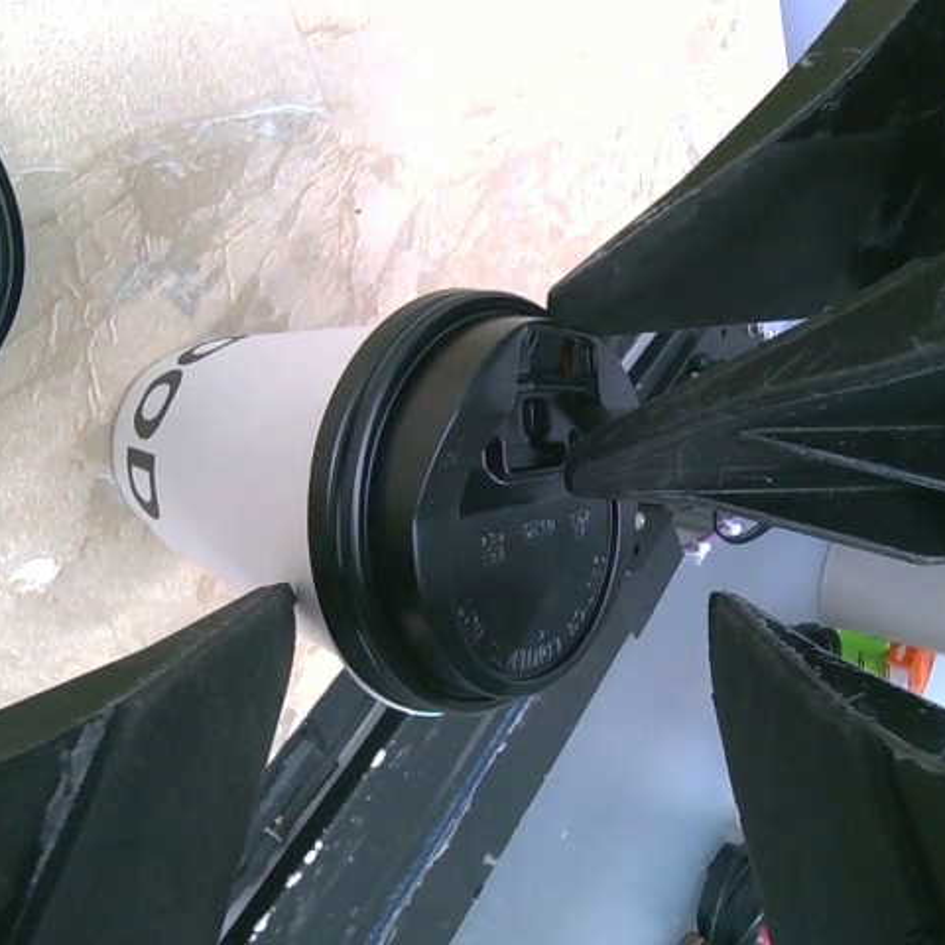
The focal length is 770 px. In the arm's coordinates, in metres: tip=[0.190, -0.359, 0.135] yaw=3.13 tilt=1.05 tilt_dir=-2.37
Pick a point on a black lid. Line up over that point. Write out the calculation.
Black lid: at (469, 575)
Going straight down, the gripper lands at: (495, 604)
Offset right in the picture ≈ -0.007 m
Offset up in the picture ≈ 0.007 m
Picture right, in the arm's axes = (cos(yaw), sin(yaw)) = (cos(3.13), sin(3.13)) = (-1.000, 0.012)
Picture up, in the arm's axes = (-sin(yaw), cos(yaw)) = (-0.012, -1.000)
Move = offset right · picture right + offset up · picture up = -0.007 · (-1.000, 0.012) + 0.007 · (-0.012, -1.000) = (0.007, -0.007) m
New position = tip + move = (0.190, -0.359) + (0.007, -0.007) = (0.197, -0.366) m
Length of the move = √(0.007² + (-0.007)²) = 0.010 m
Lined up before the move (within 0.02 m)? 0.010 < 0.02, so yes
